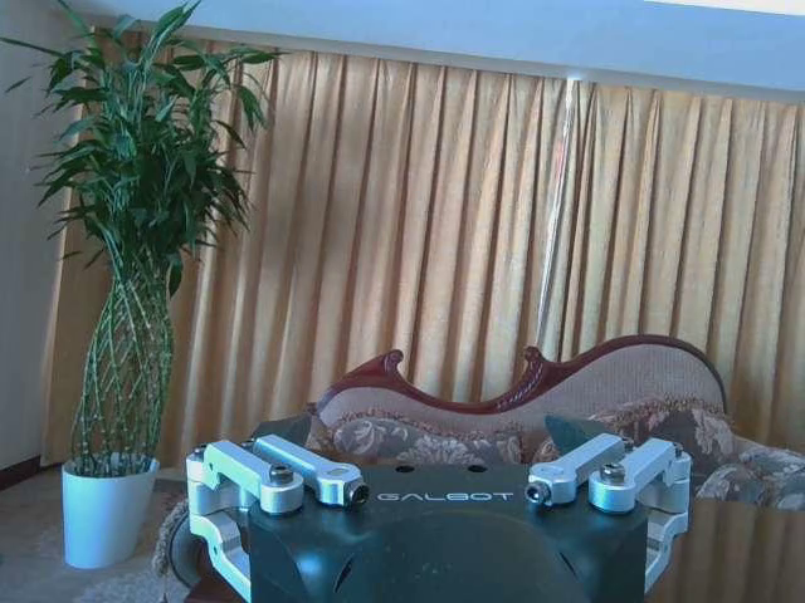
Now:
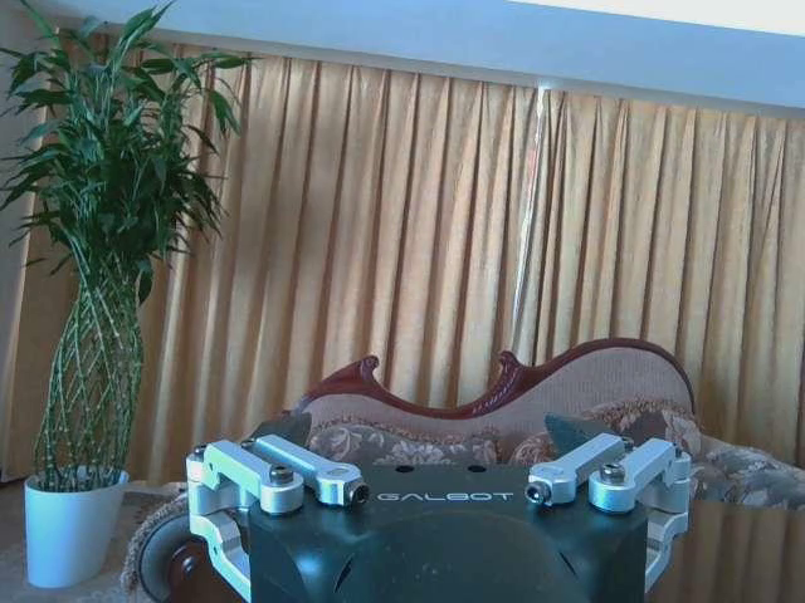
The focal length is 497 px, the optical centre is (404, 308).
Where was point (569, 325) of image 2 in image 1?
[596, 322]
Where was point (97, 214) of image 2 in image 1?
[130, 208]
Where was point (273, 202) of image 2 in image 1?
[299, 197]
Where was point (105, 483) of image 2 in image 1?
[137, 469]
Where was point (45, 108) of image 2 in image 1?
[81, 105]
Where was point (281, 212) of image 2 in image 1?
[307, 207]
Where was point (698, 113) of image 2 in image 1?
[735, 103]
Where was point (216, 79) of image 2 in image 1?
[244, 75]
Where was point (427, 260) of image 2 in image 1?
[452, 255]
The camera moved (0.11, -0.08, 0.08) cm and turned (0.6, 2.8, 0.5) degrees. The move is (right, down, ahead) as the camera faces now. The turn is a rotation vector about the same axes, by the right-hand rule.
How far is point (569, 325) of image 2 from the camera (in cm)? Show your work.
Same point in image 1: (596, 322)
Lens distortion: small
Corrected for the turn = (596, 322) rotated by (-0.6, -2.8, -0.5) degrees = (569, 325)
Parallax in x = 569 − 569 = 0 px, too small to triangulate
Depth ≈ 263.9 cm
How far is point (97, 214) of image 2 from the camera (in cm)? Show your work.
Same point in image 1: (130, 208)
Lens distortion: small
Corrected for the turn = (130, 208) rotated by (-0.6, -2.8, -0.5) degrees = (97, 213)
Parallax in y = 213 − 214 = -1 px, too small to triangulate
Depth ≈ 174.2 cm
